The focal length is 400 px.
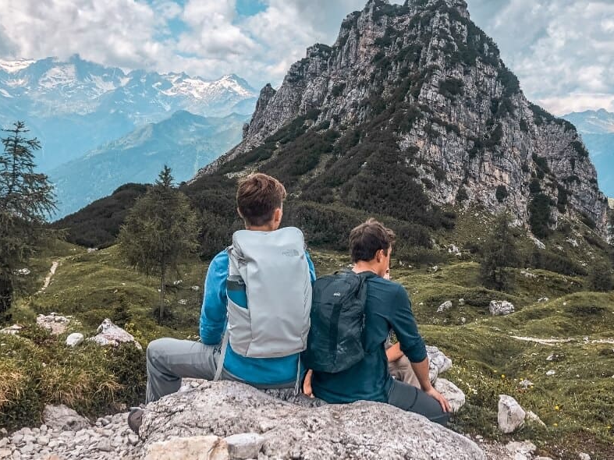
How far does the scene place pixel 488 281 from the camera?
44.2 metres

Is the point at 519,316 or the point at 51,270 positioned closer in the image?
the point at 519,316

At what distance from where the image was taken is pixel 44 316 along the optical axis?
1567cm

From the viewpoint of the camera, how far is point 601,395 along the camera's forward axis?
44.9 feet

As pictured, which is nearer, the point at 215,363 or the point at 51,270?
the point at 215,363

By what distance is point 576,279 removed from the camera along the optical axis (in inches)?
1962

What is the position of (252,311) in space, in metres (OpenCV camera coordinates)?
(-0.64, 0.96, 4.68)

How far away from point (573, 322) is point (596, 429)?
24.2 metres

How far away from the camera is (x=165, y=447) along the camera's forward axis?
423cm

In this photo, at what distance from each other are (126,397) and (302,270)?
19.0 feet

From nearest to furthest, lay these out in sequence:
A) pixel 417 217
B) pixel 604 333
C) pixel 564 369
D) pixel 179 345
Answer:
pixel 179 345 → pixel 564 369 → pixel 604 333 → pixel 417 217

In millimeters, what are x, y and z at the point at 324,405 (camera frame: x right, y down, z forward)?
(241, 2472, 5635)

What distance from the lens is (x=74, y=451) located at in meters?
5.84

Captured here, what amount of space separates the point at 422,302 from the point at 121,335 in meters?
28.6

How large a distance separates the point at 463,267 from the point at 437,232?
26405 millimetres

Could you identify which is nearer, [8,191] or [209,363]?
[209,363]

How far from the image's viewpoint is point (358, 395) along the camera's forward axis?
5.59 m

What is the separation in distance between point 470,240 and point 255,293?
3042 inches

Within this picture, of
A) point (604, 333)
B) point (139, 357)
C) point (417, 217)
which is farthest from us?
point (417, 217)

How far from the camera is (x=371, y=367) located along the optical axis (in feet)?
18.2

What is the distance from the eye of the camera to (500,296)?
36.2 m

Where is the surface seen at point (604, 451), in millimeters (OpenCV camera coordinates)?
(5691, 4238, 7760)

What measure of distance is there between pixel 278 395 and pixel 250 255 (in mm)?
2293
